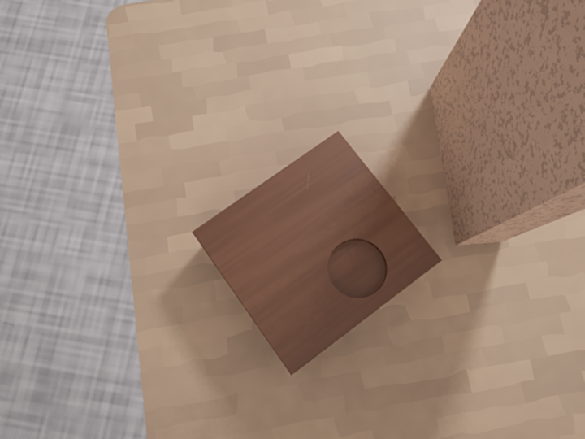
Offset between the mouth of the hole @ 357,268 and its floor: 5 millimeters
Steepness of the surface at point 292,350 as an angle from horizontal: 0°
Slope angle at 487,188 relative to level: 90°
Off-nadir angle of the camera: 13°
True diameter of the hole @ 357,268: 34 millimeters
